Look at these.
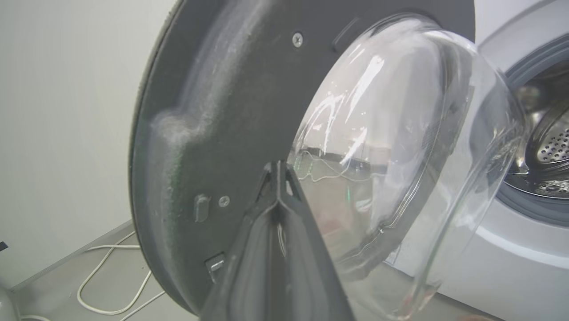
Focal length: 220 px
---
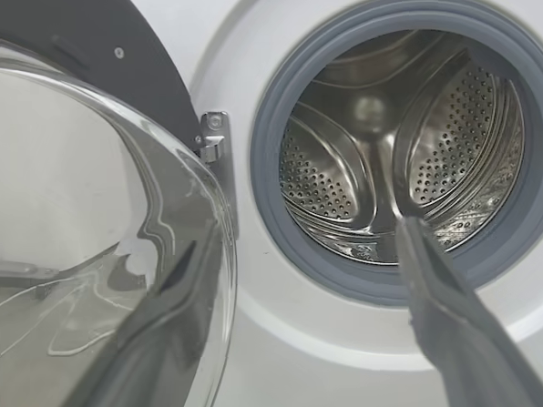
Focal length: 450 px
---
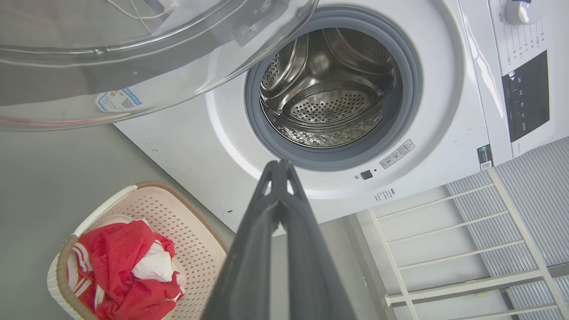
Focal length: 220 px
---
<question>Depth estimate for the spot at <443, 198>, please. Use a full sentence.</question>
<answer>The camera sees the spot at <443, 198> at a depth of 164.8 centimetres.</answer>
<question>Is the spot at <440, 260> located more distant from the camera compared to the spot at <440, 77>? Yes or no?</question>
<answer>Yes.</answer>
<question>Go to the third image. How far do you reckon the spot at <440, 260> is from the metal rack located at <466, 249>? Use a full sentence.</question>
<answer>From the spot at <440, 260> to the metal rack located at <466, 249> it is 19.5 centimetres.</answer>
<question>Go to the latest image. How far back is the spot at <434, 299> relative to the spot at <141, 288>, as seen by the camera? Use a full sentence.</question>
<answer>Behind the spot at <141, 288>, at a greater camera distance, sits the spot at <434, 299>, by 117.0 centimetres.</answer>
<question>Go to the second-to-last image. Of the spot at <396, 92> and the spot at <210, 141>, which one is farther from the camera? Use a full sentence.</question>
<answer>Depth comparison of the spot at <210, 141> and the spot at <396, 92>: the farther is the spot at <396, 92>.</answer>
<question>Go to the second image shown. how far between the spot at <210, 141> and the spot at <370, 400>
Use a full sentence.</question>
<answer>In the real scene, the spot at <210, 141> and the spot at <370, 400> are separated by 37.5 centimetres, point to point.</answer>
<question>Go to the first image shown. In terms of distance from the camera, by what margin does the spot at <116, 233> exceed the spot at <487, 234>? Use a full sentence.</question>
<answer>The difference in camera distance, the spot at <116, 233> minus the spot at <487, 234>, is 43.8 centimetres.</answer>
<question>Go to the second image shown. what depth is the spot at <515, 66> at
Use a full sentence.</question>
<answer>The camera is separated from the spot at <515, 66> by 41.5 centimetres.</answer>
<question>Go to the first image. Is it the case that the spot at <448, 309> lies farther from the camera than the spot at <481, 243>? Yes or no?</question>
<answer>Yes.</answer>
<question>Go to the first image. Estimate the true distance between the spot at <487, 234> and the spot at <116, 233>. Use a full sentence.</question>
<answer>The direct distance between the spot at <487, 234> and the spot at <116, 233> works out to 121.6 centimetres.</answer>
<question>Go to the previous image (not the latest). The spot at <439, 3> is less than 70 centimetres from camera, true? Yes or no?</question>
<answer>Yes.</answer>
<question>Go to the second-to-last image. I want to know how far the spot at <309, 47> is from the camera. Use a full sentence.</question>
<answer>The spot at <309, 47> lies at roughly 43.5 centimetres from the camera.</answer>
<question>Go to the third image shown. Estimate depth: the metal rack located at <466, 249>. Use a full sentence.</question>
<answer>The camera sees the metal rack located at <466, 249> at a depth of 150.9 centimetres.</answer>
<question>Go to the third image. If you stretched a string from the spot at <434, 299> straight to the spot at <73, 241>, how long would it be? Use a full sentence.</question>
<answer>Taking depth into account, the spot at <434, 299> and the spot at <73, 241> are 212.0 centimetres apart.</answer>
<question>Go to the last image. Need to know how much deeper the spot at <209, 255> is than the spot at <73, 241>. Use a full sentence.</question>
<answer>The additional distance from the camera to the spot at <209, 255>, beyond the spot at <73, 241>, is 23.4 centimetres.</answer>
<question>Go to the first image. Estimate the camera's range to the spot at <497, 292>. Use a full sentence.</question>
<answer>Looking through the camera, the spot at <497, 292> is about 46.7 centimetres away.</answer>
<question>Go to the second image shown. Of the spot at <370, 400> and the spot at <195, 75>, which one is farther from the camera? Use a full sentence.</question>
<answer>Between the spot at <195, 75> and the spot at <370, 400>, the greater distance from the camera belongs to the spot at <370, 400>.</answer>
